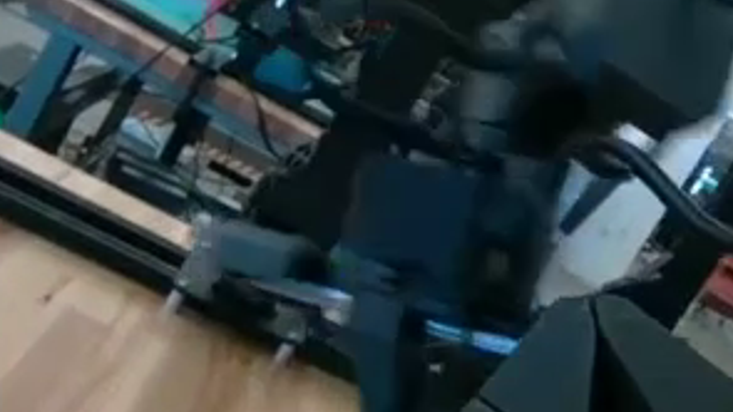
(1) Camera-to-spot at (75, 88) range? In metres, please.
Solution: 2.0 m
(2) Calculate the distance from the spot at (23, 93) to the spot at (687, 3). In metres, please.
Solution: 1.7 m
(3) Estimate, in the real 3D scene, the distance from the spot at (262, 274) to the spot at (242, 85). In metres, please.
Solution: 1.6 m
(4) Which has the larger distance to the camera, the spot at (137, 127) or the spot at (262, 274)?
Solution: The spot at (137, 127)
